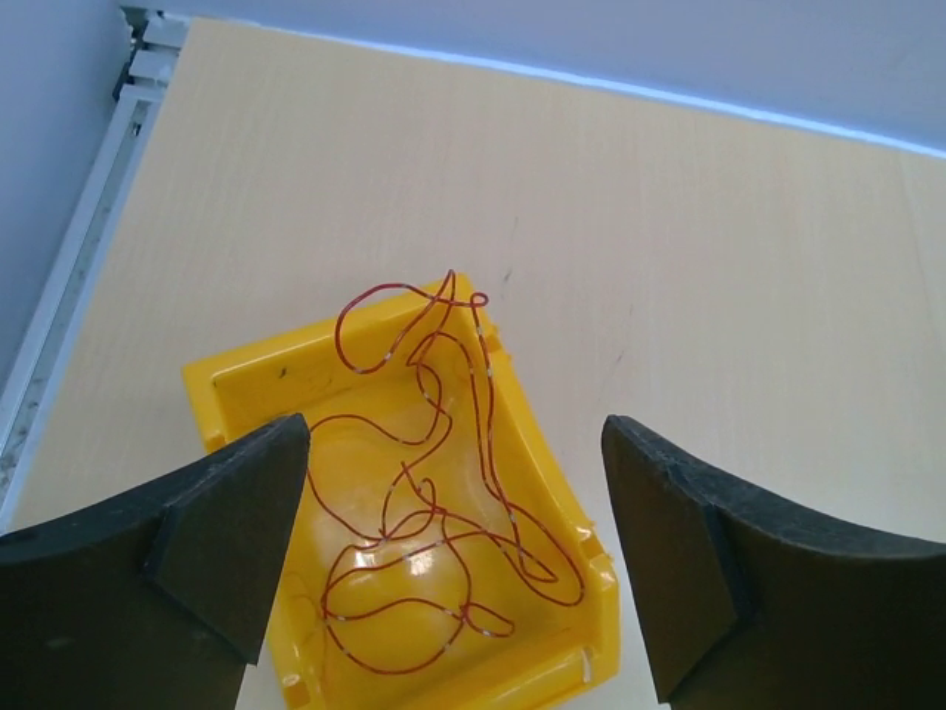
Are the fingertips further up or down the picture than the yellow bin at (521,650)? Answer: up
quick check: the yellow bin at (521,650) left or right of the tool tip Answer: right
